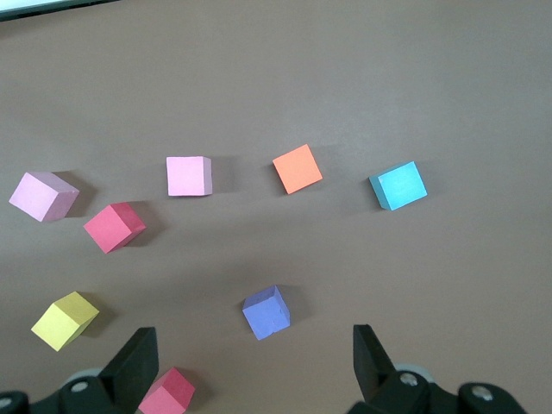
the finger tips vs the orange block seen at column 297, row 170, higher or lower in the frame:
Lower
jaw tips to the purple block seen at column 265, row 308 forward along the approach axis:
14 inches
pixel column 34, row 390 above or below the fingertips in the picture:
Below
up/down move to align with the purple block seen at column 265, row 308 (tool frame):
Down by 6 inches
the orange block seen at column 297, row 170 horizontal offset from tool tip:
Right by 2 inches
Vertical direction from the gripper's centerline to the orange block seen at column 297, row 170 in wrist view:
Up
